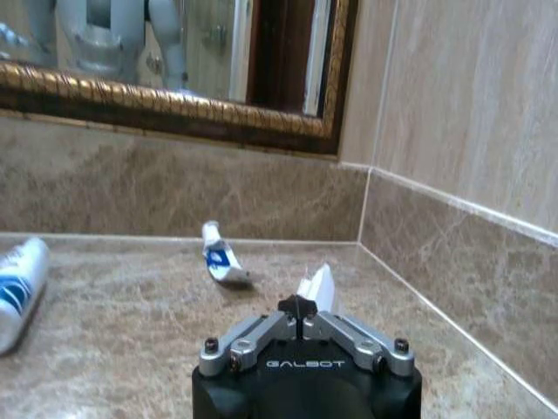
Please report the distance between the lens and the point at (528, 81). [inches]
Approx. 13.0 inches
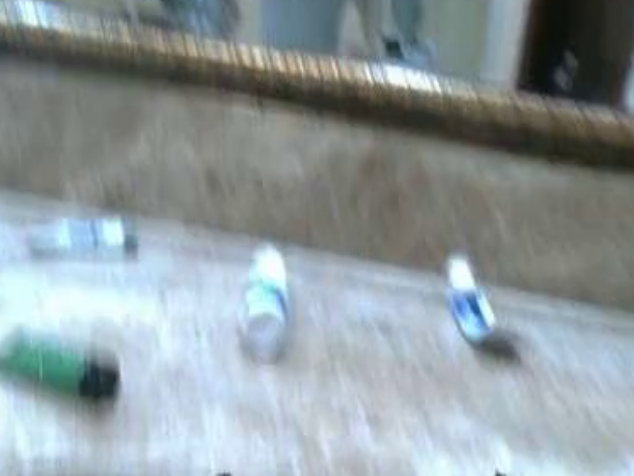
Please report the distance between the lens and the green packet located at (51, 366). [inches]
Approx. 15.9 inches
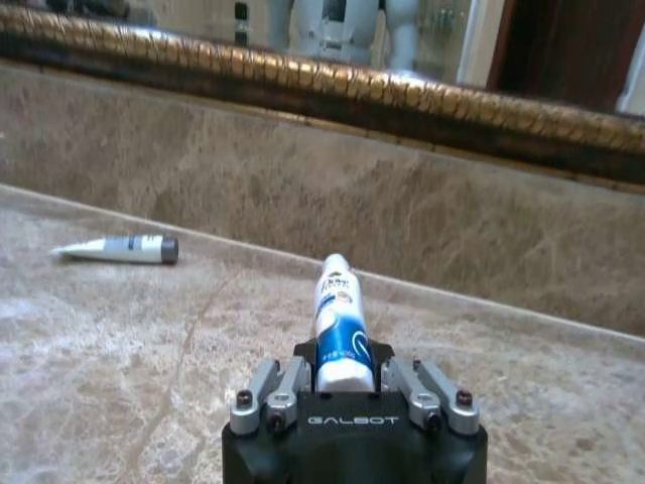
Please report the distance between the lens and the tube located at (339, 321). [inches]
Approx. 8.3 inches
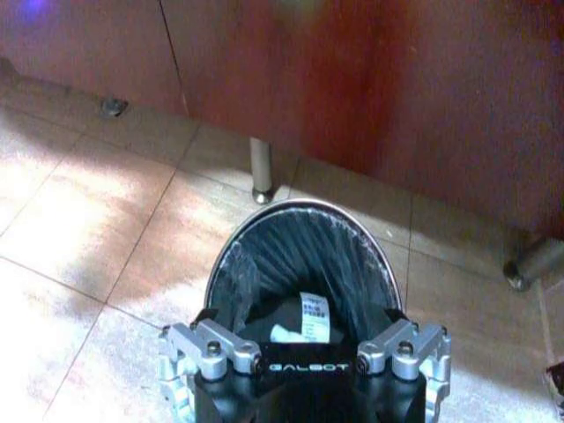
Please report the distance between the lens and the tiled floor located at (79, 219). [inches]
Approx. 33.3 inches
